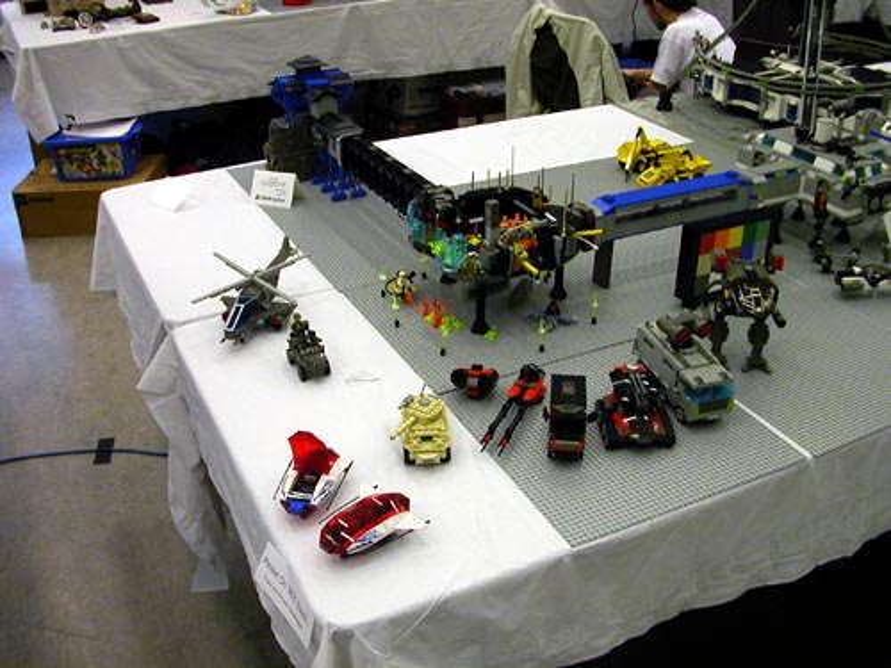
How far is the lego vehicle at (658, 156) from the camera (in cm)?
225.0
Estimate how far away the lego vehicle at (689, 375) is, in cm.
143.4
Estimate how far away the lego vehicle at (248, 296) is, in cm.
161.4
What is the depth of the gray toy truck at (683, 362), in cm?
143.4
